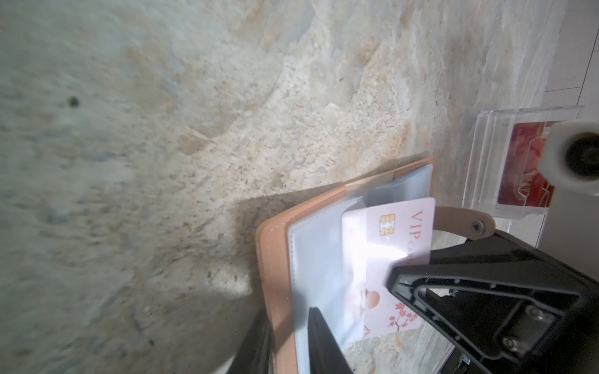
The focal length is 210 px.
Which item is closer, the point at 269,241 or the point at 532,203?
the point at 269,241

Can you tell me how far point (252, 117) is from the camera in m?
0.07

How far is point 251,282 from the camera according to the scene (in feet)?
0.28

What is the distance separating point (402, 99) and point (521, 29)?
0.28 metres

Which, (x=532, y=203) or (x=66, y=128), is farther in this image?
(x=532, y=203)

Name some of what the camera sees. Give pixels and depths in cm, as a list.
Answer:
- pale pink credit card (400, 233): 12.3 cm

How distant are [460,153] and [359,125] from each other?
168mm

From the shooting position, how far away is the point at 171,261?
0.07 metres

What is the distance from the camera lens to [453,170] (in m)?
0.21

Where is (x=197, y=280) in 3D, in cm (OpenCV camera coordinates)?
(-3.2, 2.7, 7.3)

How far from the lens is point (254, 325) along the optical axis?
8.0cm

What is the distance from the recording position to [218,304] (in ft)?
0.26

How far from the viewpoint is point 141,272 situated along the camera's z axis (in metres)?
0.06

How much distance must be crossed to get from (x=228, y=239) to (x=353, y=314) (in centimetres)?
9.8

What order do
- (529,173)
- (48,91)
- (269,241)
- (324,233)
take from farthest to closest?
(529,173) → (324,233) → (269,241) → (48,91)

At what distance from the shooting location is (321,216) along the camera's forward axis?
100mm

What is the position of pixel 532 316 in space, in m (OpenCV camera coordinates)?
(0.124, 0.057, 0.107)

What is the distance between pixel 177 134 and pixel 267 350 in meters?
0.08
